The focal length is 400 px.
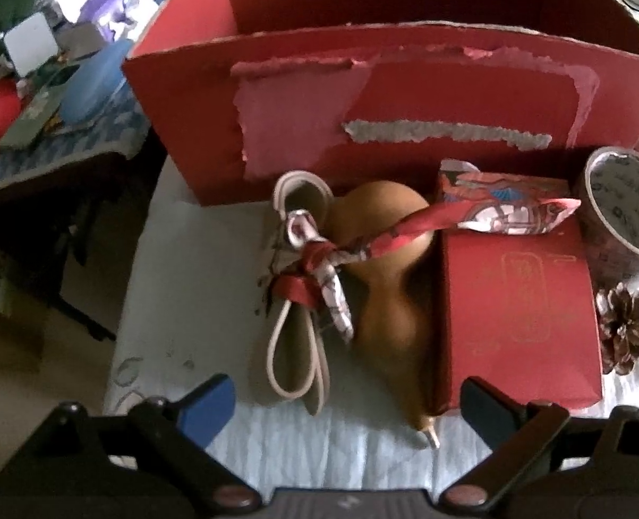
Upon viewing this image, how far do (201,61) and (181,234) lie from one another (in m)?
0.135

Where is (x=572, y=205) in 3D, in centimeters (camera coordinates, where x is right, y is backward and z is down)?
(13.2, -17.7, -3.1)

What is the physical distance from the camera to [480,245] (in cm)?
18.8

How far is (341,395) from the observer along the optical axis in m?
0.215

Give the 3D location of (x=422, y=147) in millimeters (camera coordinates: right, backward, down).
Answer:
(59, -220, -66)

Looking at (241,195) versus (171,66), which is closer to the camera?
(171,66)

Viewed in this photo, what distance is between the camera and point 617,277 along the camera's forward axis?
7.25 inches

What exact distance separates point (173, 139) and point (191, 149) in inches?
0.55

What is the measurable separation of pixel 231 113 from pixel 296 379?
151 millimetres

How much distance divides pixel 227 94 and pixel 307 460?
0.206 m

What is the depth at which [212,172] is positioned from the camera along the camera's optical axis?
0.856 feet

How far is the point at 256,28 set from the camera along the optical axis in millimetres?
351

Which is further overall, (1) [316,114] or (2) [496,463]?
(1) [316,114]

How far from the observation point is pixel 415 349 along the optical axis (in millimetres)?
181

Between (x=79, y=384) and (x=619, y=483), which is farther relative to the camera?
(x=79, y=384)

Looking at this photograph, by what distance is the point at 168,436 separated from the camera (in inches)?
3.02

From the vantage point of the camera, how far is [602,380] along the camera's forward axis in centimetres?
15.0

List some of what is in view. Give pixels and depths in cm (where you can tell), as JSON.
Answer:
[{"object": "cluttered side table", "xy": [21, 91]}, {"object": "pine cone", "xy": [624, 330], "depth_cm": 17.1}, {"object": "tape roll", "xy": [632, 213], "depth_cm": 20.1}, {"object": "open red cardboard box", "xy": [393, 86], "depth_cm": 18.3}, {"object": "flat red gift box", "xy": [515, 314], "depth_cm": 17.1}, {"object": "brown gourd", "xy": [382, 271], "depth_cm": 18.6}]
